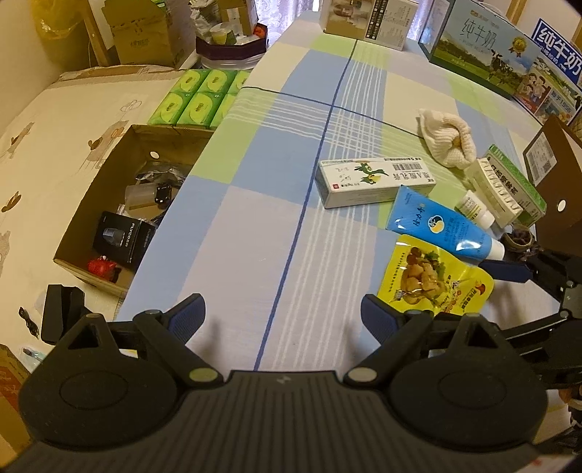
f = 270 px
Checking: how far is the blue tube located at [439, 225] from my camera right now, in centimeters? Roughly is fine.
about 24 cm
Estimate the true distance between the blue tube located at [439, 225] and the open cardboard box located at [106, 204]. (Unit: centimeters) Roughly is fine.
about 57 cm
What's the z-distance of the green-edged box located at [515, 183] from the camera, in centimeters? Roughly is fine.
about 24 cm
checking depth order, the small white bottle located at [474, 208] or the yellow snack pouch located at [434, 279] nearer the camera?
the yellow snack pouch
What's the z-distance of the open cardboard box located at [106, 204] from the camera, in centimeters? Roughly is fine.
about 47 cm
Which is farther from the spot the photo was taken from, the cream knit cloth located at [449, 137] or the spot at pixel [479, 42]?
the spot at pixel [479, 42]
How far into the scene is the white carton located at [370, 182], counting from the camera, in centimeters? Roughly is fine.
about 24 cm
